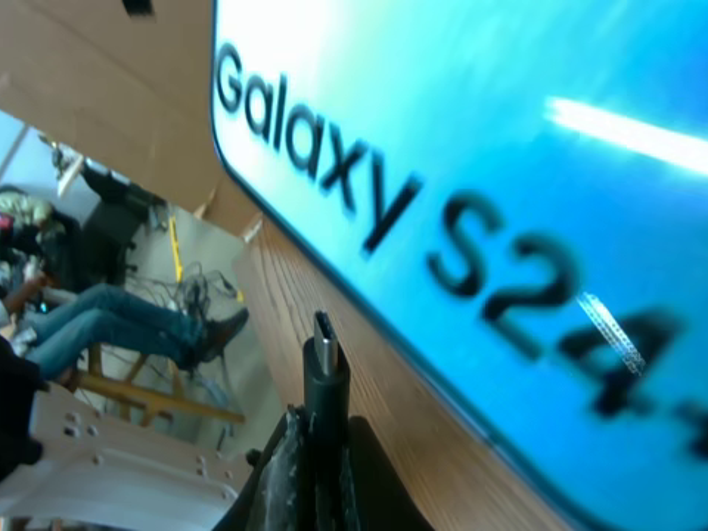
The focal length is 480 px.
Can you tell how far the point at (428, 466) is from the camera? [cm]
47.5
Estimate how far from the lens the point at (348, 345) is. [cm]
61.7
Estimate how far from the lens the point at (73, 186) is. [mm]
3450
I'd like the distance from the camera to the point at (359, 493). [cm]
6.4
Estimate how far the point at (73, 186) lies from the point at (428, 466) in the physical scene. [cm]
375.4
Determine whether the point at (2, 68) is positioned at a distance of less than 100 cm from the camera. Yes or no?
yes
